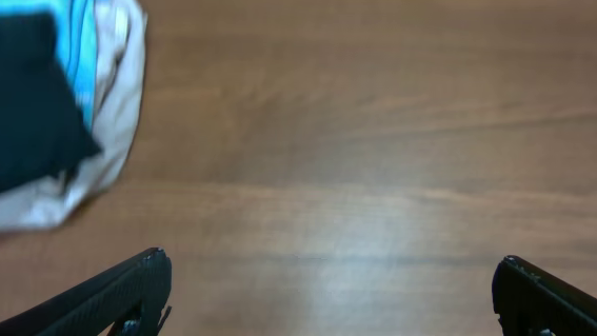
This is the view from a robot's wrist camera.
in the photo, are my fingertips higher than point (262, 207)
no

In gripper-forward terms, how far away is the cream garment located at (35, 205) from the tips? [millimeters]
168 millimetres

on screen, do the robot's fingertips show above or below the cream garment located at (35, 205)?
below

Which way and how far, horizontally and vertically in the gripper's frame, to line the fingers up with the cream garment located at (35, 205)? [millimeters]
258 millimetres left, 102 millimetres down

